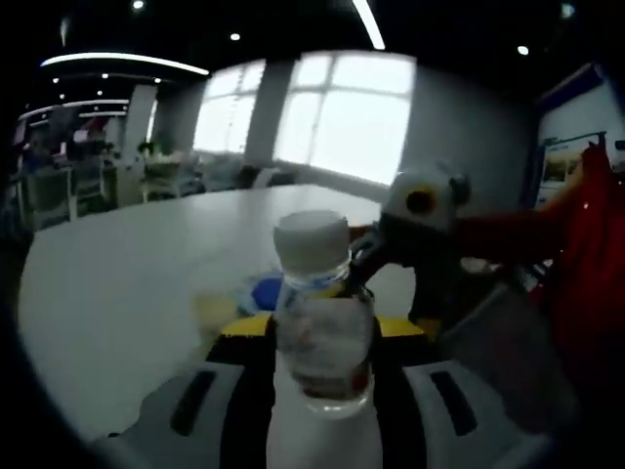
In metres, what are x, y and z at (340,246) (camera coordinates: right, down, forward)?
(0.007, 0.007, 0.079)

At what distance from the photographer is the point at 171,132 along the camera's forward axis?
12.962ft

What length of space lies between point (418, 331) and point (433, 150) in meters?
2.449

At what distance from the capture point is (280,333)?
91 mm

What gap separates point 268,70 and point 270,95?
530mm

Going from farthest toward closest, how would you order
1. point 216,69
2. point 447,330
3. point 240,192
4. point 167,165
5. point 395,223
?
point 216,69
point 167,165
point 240,192
point 447,330
point 395,223

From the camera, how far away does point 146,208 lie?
670mm

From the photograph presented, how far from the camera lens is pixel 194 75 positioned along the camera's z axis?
10.599 ft

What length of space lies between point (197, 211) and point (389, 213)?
840 millimetres

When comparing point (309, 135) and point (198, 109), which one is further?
point (198, 109)

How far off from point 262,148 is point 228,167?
0.807 metres

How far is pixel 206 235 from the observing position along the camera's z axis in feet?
1.954

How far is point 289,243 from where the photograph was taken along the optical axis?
76mm

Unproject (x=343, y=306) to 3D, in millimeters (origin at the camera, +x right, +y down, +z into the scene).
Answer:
(9, 32, 82)

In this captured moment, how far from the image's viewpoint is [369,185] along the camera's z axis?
94.75 inches

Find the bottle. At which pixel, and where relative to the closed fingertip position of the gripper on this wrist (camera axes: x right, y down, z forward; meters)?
[320, 322], offset (0.002, -0.011, -0.043)

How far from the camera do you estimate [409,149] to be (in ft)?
6.916

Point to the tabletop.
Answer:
[127, 265]

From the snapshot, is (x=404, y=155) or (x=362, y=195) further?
(x=362, y=195)
